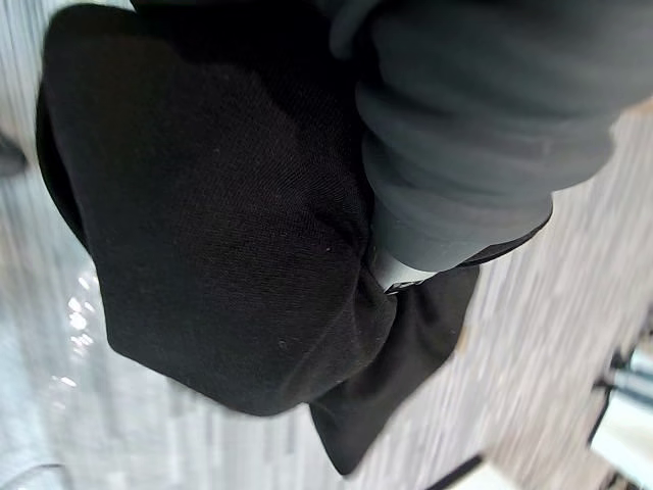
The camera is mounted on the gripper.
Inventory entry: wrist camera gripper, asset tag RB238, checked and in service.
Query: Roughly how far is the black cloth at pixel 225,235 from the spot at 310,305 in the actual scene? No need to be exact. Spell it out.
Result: three centimetres
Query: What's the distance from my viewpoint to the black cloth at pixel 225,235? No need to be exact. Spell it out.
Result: seven centimetres
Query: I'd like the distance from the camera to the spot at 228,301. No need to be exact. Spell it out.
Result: eight centimetres
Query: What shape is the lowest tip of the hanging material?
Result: A rounded point
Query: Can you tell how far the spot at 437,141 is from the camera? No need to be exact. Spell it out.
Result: six centimetres
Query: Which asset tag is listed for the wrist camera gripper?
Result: The asset tag listed is RB238.
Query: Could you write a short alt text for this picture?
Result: A black piece of fabric hangs beside a dark grey ribbed sleeve above a pale, streaky floor.
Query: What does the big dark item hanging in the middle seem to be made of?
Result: It seems to be made of a soft woven fabric.
